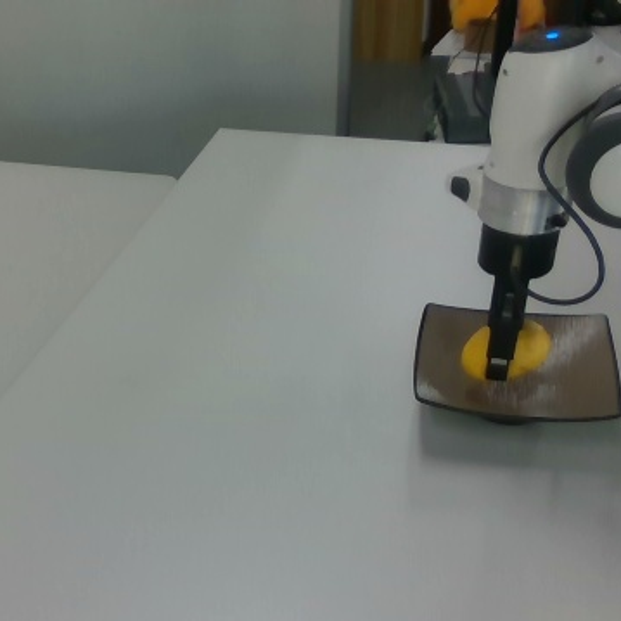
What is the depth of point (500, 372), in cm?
112.7
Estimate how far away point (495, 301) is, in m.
1.100
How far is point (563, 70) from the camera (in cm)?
92.8
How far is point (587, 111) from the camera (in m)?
0.966
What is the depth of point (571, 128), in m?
0.961
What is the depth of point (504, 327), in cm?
106.6
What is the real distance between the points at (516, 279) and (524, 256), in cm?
2.6
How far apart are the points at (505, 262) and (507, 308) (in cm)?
4.7
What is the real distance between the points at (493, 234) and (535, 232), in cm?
4.4
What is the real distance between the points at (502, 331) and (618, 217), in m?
0.201
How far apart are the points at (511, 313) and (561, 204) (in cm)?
11.5
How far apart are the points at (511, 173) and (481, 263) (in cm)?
11.2
